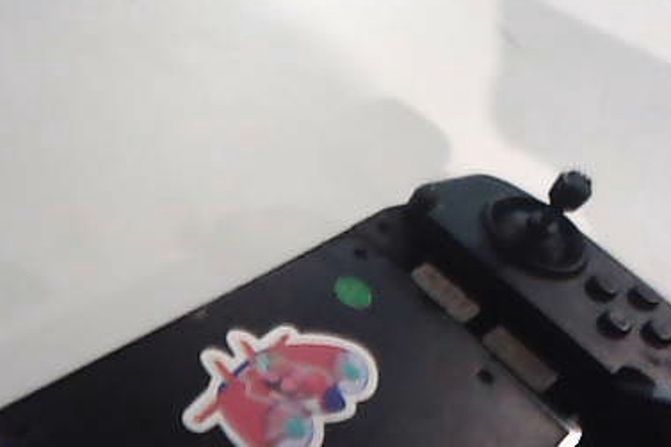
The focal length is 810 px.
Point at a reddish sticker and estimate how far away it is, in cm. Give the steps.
Pixel: (285, 383)
Opposite edges: (207, 370), (352, 414)
Apparent size = sqrt((352 - 207)^2 + (414 - 370)^2) = 152 px
Physical size: about 3.5 cm
Distance from the camera = focal length * physical size / apparent size = 810 * 3.5 / 152 = 18.7 cm
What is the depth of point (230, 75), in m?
0.288
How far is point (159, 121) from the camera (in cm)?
26.2
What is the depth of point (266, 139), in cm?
27.5
